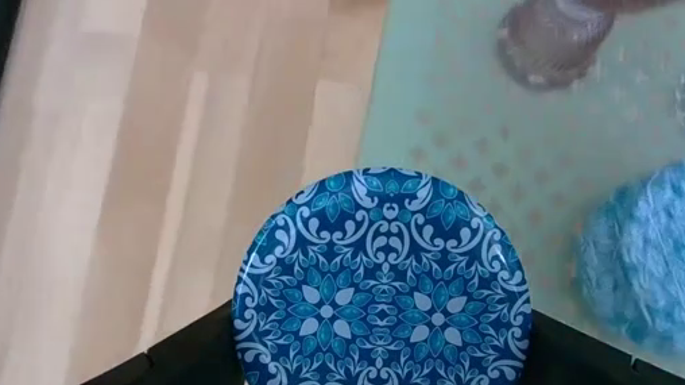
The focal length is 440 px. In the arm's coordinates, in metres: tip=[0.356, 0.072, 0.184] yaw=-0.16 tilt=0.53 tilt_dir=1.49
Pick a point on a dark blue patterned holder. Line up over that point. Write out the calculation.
Dark blue patterned holder: at (383, 311)
Going straight down, the gripper lands at: (371, 319)
Gap right in the image ≈ 0.001 m
Gap up in the image ≈ 0.001 m
Image right, in the arm's axes = (cos(yaw), sin(yaw)) = (cos(-0.16), sin(-0.16)) = (0.987, -0.159)
Image up, in the arm's axes = (-sin(yaw), cos(yaw)) = (0.159, 0.987)
Move = gap right * image right + gap up * image up = 0.001 * (0.987, -0.159) + 0.001 * (0.159, 0.987) = (0.001, 0.001) m
New position = tip + move = (0.356, 0.072) + (0.001, 0.001) = (0.357, 0.073) m
Length of the move = sqrt(0.001^2 + 0.001^2) = 0.001 m
Lined up before moving (within 0.02 m)? 0.001 < 0.02, so yes
